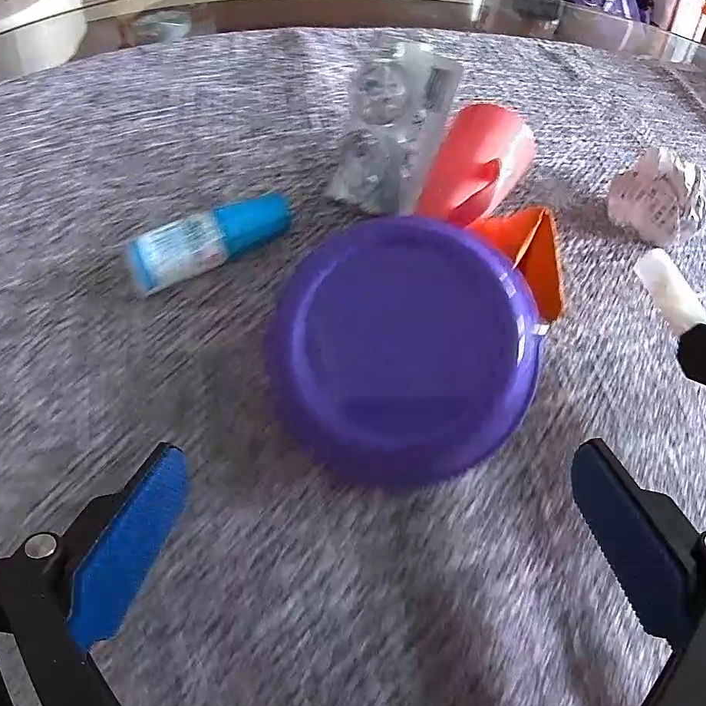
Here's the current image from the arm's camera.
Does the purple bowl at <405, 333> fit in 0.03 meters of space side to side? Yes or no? No.
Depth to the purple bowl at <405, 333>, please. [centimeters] The depth is 11.4 centimeters.
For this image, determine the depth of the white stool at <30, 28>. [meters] 0.253 meters or so.
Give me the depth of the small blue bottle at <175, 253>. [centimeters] 13.3 centimeters.
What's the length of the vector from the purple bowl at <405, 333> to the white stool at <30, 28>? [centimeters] About 40.5 centimeters apart.
